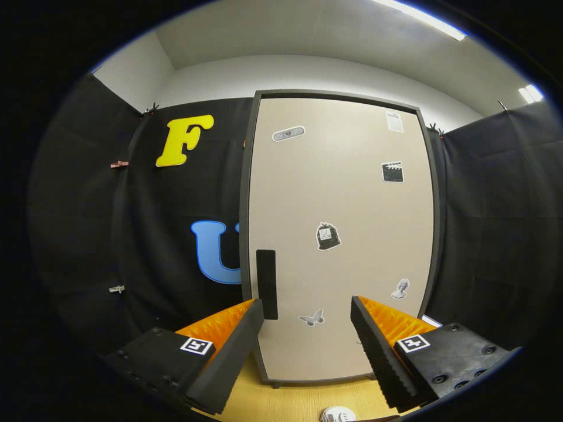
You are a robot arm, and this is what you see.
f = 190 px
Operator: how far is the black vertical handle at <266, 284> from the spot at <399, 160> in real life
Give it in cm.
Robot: 35.3 cm
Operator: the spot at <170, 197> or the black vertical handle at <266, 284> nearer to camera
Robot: the black vertical handle at <266, 284>
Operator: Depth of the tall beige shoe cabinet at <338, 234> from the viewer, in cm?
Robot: 30.1 cm
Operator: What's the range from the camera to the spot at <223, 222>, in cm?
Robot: 80.1 cm
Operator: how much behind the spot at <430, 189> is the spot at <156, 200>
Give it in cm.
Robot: 55.4 cm
